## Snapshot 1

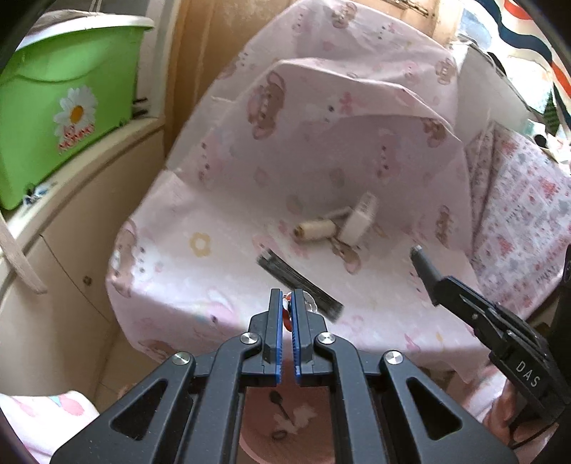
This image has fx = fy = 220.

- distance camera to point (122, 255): 7.2 in.
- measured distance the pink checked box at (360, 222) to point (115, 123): 21.4 in.
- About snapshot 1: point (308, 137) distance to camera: 11.1 in.
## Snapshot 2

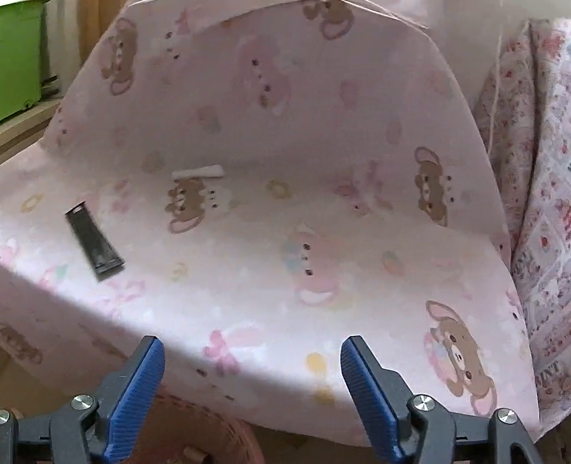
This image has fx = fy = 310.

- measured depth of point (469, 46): 13.9 in.
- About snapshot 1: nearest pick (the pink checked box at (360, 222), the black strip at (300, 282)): The black strip.
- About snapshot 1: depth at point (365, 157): 11.2 in.
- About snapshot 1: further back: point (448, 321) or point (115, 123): Point (115, 123).
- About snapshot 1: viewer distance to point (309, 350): 2.9 in.
